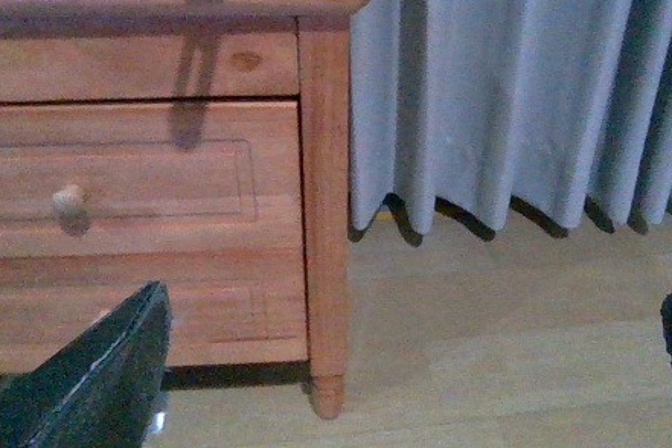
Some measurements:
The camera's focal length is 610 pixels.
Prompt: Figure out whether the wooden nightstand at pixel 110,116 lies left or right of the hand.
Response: Left.

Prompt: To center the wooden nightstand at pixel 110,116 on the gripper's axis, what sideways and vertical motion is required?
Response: Left by 0.201 m, down by 0.126 m.

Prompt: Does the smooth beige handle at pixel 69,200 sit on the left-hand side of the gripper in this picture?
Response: Yes.

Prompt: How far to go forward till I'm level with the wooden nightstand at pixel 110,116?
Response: 0.344 m.

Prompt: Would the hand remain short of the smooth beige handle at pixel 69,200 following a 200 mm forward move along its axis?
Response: Yes.

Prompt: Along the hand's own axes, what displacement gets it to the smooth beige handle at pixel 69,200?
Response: Left by 0.239 m, down by 0.188 m, forward by 0.322 m.

